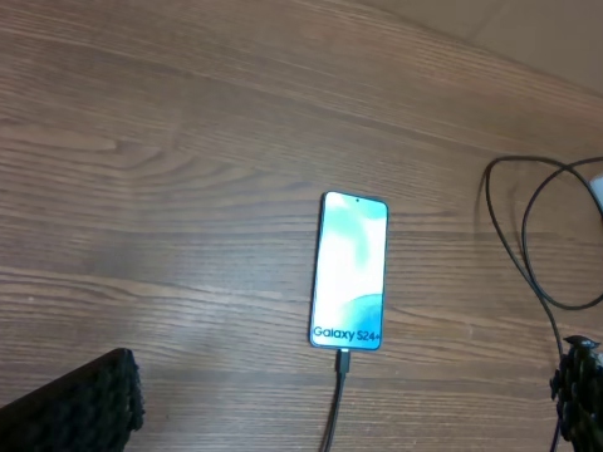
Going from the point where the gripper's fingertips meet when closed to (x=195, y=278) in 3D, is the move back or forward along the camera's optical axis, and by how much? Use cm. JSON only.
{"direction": "forward", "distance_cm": 28.4}

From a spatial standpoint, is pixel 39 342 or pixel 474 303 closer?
pixel 39 342

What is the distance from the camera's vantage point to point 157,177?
39.0 cm

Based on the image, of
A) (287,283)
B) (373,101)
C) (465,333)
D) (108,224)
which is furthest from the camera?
(373,101)

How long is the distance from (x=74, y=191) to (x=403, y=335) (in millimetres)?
342

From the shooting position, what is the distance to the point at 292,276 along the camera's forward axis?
1.328 feet

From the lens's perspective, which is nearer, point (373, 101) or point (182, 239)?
point (182, 239)

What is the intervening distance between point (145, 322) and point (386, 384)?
0.781 ft

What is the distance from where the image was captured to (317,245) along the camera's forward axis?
419 mm

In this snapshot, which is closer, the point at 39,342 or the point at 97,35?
the point at 39,342

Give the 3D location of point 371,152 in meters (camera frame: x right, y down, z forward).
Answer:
(0.081, -0.085, 0.466)

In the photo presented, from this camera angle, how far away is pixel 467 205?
49.2cm

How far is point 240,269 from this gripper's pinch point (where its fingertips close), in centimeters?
30.4

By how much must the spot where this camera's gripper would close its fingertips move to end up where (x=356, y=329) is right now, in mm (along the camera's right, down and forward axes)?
(48, 69, 309)

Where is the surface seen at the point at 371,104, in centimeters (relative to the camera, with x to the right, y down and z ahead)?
(8.4, -14.5, 48.2)

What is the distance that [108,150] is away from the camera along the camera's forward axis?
383mm

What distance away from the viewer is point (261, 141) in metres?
0.429

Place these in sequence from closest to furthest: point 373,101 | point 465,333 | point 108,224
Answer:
point 108,224, point 465,333, point 373,101

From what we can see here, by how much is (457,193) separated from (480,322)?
0.156m

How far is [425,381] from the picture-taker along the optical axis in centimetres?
42.1

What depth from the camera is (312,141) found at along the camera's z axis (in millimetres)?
447

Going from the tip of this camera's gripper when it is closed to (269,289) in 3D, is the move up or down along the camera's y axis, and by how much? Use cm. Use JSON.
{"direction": "down", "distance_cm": 2.7}

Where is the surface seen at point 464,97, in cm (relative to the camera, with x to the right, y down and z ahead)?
(22.0, -17.4, 53.3)

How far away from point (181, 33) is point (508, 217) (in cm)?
44.1

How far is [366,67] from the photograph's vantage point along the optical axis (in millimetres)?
493

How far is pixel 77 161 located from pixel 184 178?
8.9 centimetres

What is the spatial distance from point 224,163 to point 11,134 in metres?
0.175
